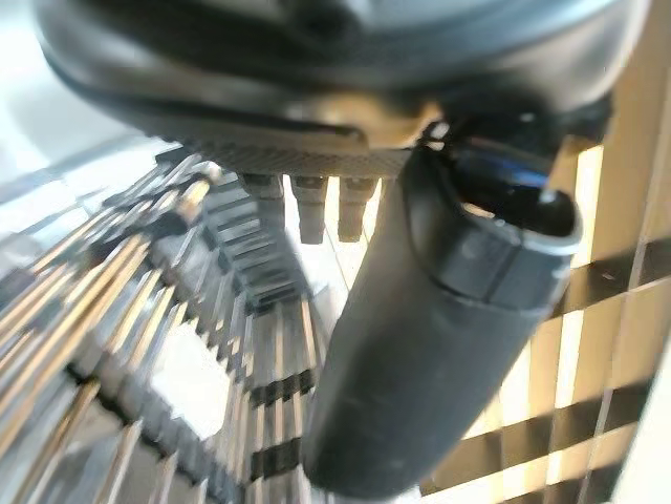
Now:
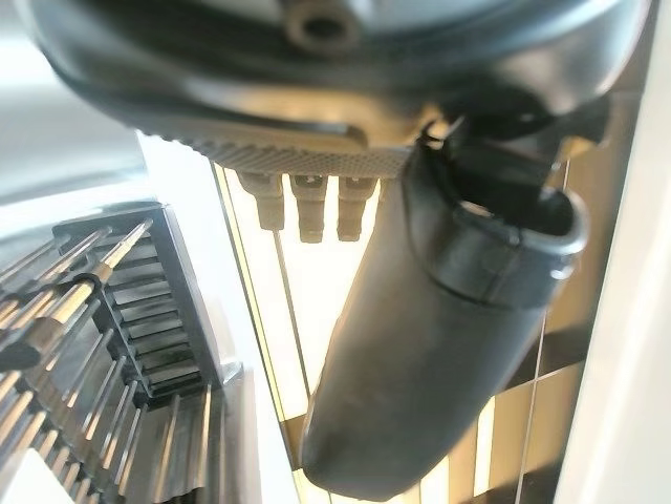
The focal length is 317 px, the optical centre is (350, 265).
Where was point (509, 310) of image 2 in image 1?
on the gripper
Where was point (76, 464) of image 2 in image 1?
[215, 346]
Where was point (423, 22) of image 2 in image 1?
on the gripper
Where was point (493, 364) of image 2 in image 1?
on the gripper
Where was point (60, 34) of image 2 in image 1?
on the gripper
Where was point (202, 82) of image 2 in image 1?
on the gripper
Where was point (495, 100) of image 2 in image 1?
on the gripper
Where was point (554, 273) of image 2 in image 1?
on the gripper
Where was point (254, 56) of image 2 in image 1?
on the gripper
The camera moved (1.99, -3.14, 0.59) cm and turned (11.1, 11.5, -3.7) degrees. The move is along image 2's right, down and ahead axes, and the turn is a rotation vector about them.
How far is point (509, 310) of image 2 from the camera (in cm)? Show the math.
Match in image 1: it moves with the camera, so can't triangulate
Depth by eye: about 5.6 cm
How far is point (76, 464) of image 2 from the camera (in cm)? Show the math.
Match in image 1: (215, 346)
Lens distortion: small
Without the rotation = (215, 346) rotated by (-11.1, -11.5, 3.7) degrees = (108, 418)
Shift in y = 418 - 464 = -46 px
Pixels from centre = 418 - 265 = 153 px
Depth = (focal length * move down - pixels from centre * move ahead) / shift = (317 * (-3.14) - 153 * 0.59) / (-46) = (-995.38 - 90.27) / (-46) = -1085.65 / (-46) = 23.6 cm
